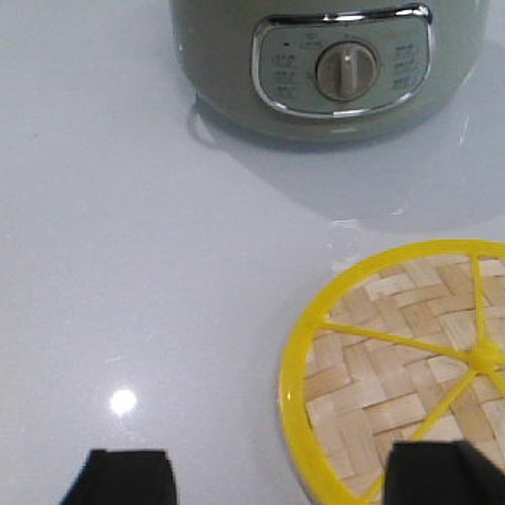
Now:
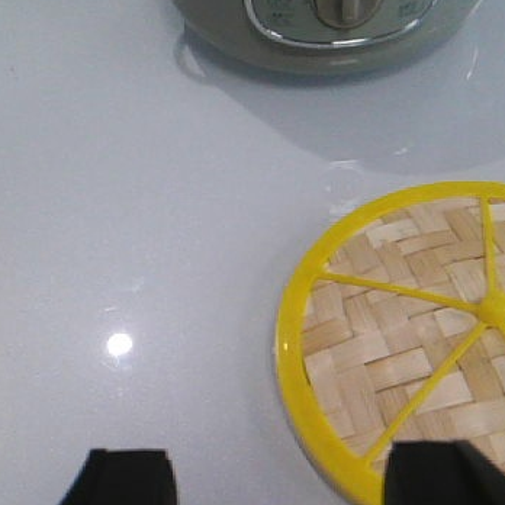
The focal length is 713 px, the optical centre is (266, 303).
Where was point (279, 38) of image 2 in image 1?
[283, 109]
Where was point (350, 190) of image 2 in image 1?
[349, 247]
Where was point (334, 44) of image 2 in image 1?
[334, 114]
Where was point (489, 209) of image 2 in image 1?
[479, 265]
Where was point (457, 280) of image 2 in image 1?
[449, 331]
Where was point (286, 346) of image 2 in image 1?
[289, 391]
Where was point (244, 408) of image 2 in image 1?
[249, 451]
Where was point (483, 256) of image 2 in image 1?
[474, 308]
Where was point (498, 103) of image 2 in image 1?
[487, 168]
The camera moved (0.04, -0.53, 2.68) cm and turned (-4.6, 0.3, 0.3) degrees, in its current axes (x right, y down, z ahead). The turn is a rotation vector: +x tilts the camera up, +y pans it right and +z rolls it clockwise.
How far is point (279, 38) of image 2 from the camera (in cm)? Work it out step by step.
In image 1: (283, 109)
Lens distortion: small
Corrected for the turn = (283, 109) rotated by (4.6, -0.3, -0.3) degrees = (278, 46)
Parallax in y = 46 - 38 = 8 px, too small to triangulate
Depth ~ 45.9 cm
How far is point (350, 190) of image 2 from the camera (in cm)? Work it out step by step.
In image 1: (349, 247)
Lens distortion: small
Corrected for the turn = (349, 247) rotated by (4.6, -0.3, -0.3) degrees = (346, 189)
Parallax in x = 346 - 350 = -4 px, too small to triangulate
Depth ~ 46.3 cm
